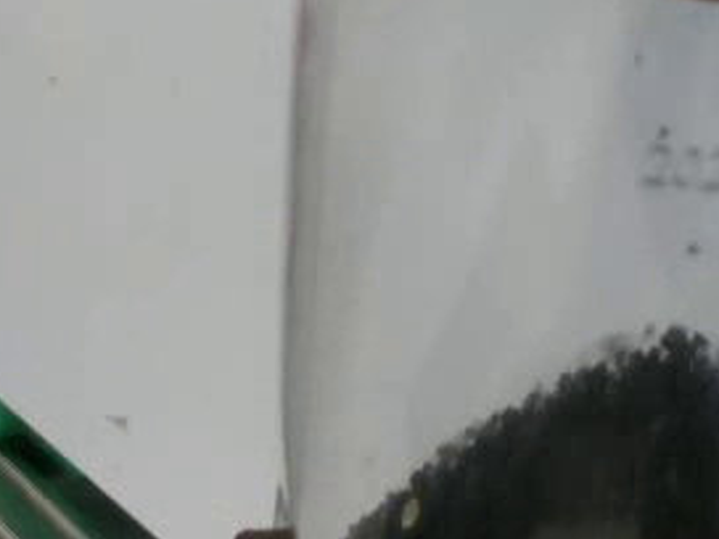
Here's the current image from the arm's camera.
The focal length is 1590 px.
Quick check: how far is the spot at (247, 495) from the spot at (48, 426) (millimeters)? 148
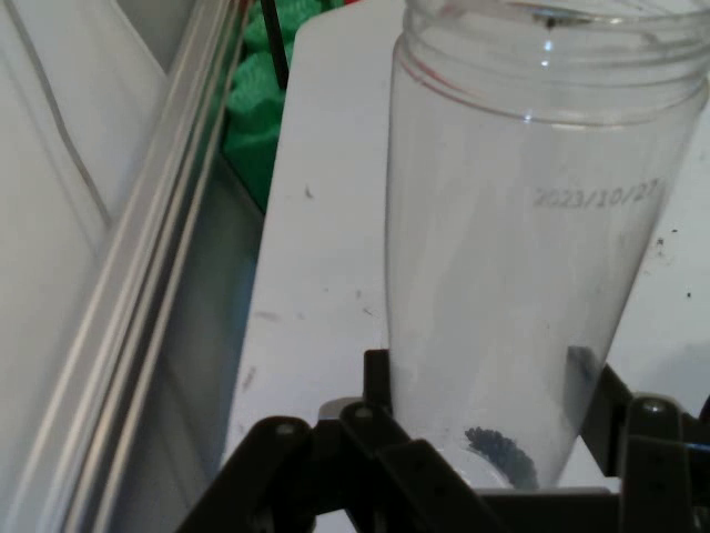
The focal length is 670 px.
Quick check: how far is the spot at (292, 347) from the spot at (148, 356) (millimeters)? 190
